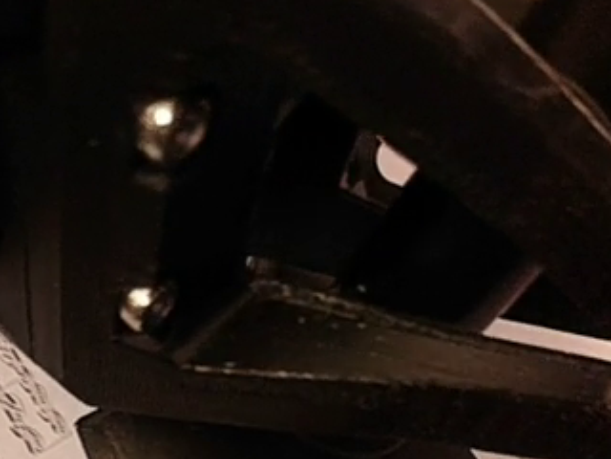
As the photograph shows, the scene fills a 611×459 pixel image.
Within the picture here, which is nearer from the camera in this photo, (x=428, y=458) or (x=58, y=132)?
(x=58, y=132)

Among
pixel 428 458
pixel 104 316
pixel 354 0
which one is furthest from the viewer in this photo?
pixel 428 458

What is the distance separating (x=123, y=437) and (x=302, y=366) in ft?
0.109

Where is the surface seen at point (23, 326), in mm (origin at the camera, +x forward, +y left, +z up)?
(73, 34, -11)

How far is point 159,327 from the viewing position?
0.224ft

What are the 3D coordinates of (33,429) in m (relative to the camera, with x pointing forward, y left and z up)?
(0.345, 0.159, -0.115)

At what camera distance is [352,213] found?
91mm

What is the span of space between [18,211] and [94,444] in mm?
37

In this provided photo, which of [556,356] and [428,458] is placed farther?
[428,458]

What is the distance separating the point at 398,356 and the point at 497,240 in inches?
0.64

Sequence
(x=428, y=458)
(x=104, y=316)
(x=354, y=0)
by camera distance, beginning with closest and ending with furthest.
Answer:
(x=354, y=0), (x=104, y=316), (x=428, y=458)

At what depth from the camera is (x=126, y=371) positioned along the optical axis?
0.070 metres

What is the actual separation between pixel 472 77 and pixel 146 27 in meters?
0.025

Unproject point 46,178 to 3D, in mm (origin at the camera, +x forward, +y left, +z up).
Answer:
(58, 24, 5)

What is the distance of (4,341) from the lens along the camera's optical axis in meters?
0.373

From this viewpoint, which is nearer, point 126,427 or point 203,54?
point 203,54

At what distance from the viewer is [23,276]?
0.224ft

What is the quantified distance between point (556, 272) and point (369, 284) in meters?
0.029

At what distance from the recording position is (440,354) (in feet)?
0.213

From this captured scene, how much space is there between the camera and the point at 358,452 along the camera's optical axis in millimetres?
89

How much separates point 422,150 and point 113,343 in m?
0.040

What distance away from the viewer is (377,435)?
67 mm

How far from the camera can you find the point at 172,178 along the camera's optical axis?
0.186ft
